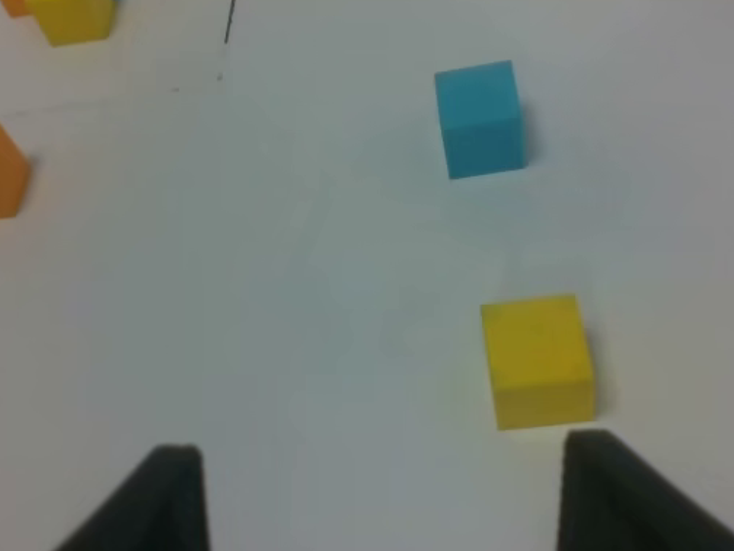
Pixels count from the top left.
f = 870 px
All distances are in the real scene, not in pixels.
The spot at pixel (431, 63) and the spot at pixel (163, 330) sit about 220 mm from each other.
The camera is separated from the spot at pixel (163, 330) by 435 mm.
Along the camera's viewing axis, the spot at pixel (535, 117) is 476 mm out.
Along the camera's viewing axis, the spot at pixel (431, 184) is 461 mm out.
